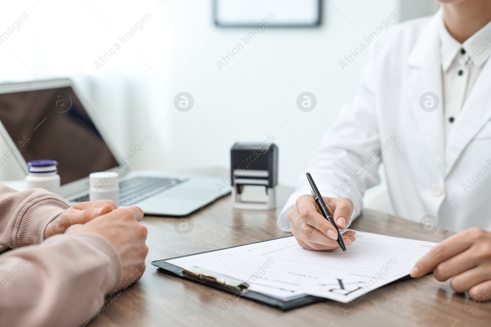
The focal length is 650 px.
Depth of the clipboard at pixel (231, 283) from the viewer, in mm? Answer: 725 mm
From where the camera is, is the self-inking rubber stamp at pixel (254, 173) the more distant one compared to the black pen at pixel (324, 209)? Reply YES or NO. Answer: YES
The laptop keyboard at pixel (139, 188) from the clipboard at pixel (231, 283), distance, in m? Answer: 0.497 m
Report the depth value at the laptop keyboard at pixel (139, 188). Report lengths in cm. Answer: 118.1 cm
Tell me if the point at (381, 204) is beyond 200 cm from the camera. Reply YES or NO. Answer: NO
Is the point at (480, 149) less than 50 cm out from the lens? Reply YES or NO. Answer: NO
